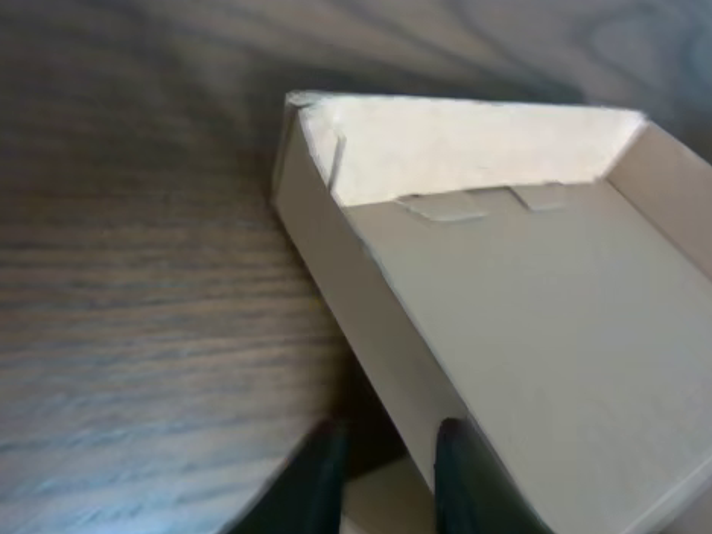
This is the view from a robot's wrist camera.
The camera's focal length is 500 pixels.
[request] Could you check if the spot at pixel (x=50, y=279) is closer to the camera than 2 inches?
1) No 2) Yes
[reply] 1) No
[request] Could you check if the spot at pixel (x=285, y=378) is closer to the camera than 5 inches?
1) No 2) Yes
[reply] 1) No
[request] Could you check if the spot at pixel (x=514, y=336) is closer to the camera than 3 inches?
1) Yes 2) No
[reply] 2) No
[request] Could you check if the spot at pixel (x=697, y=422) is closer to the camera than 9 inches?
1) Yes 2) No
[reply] 1) Yes
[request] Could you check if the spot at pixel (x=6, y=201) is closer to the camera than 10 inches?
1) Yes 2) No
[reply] 1) Yes
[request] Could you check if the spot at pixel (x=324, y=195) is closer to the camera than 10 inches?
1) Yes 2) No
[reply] 1) Yes
